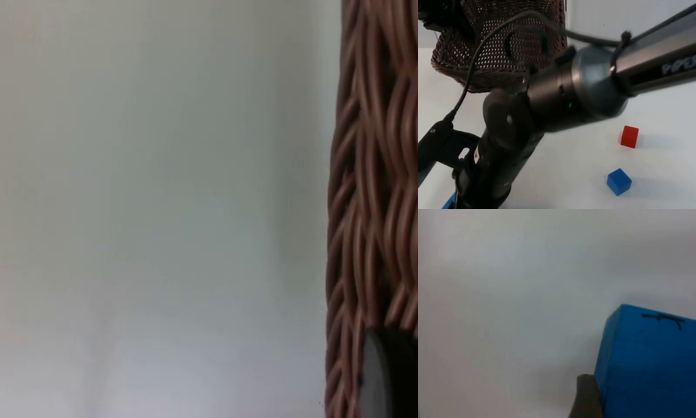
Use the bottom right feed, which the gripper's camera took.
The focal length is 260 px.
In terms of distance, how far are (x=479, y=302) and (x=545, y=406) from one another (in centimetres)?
7.9

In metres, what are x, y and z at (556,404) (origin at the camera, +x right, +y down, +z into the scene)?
(0.000, 0.052, 0.165)

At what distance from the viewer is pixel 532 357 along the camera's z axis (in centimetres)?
16.8

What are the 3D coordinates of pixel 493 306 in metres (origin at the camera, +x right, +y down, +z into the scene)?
(-0.040, -0.009, 0.171)

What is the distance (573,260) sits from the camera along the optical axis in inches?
6.70

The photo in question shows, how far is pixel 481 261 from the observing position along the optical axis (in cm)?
17.3

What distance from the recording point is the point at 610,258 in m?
0.169

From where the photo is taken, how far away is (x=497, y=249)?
0.173 meters

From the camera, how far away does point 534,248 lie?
0.564 feet

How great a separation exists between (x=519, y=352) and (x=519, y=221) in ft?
0.279

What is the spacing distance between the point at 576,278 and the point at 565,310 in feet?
0.071

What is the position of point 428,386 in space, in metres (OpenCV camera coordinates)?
(-0.081, 0.042, 0.170)

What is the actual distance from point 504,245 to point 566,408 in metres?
0.111

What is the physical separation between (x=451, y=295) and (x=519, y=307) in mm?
45

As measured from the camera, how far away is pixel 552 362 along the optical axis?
16.7cm

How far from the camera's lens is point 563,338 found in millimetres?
167

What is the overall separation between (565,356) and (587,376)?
54mm

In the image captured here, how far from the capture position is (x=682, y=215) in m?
0.169
